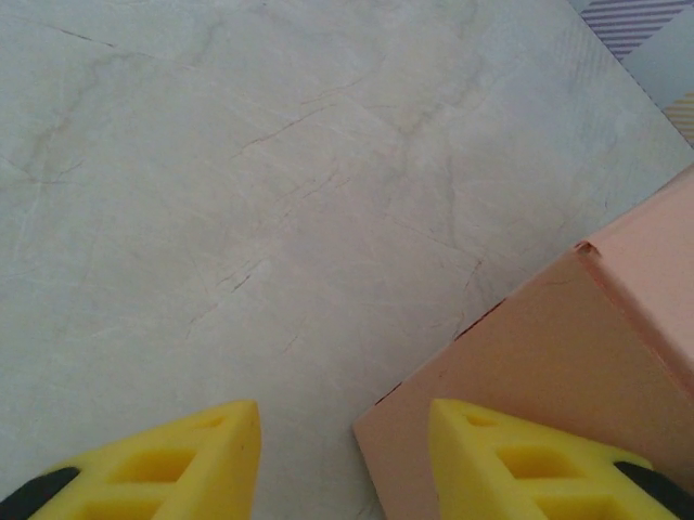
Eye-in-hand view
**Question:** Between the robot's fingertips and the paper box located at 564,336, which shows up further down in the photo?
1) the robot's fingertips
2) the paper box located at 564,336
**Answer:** 1) the robot's fingertips

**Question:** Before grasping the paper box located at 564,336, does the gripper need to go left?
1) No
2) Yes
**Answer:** 1) No

